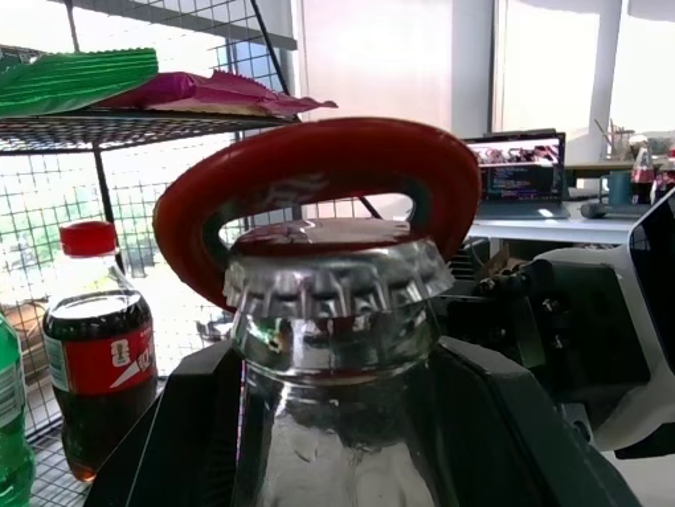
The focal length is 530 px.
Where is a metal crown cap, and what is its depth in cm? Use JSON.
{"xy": [376, 278], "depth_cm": 7.4}
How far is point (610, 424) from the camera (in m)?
0.15
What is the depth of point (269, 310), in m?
0.08
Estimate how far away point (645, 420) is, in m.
0.15
